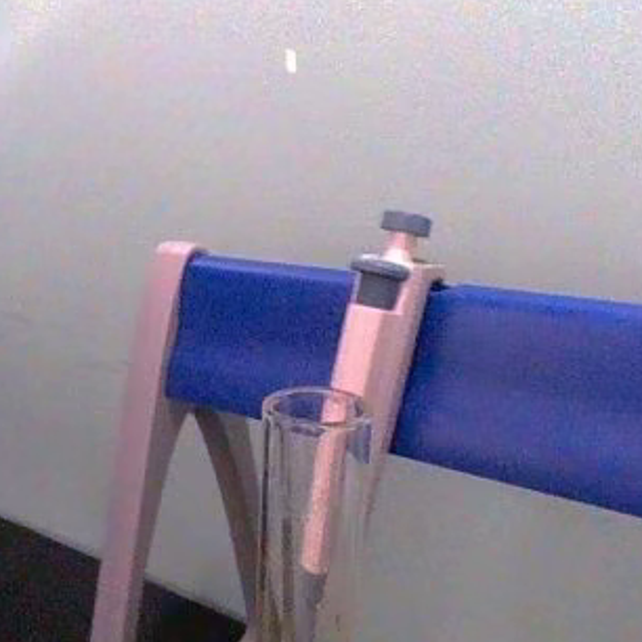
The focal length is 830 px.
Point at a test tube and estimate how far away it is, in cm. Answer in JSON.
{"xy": [319, 445], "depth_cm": 11.5}
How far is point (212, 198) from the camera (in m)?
0.510
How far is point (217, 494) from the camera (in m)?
0.569
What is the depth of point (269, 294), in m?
0.357
